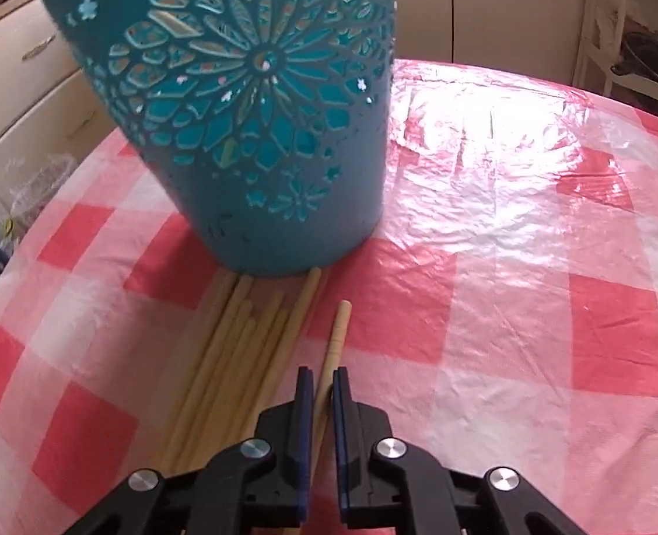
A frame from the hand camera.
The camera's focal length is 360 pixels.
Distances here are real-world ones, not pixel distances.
The direct distance between the point at (601, 372) and the point at (260, 170) works out to 15.1 centimeters.
The point at (303, 483) and the point at (595, 278) are 15.4 centimeters apart.
Depth-wise, of the point at (393, 448) and the point at (158, 382), the nearer is the point at (393, 448).
The distance from the camera to the point at (595, 278) is 13.6 centimeters.
From the lens, the point at (327, 174) is about 12.6 centimeters away.
The depth at the point at (260, 170) is 11.2 centimeters.
Seen from the camera, the point at (601, 372) lies at a depth of 11.0 centimeters.
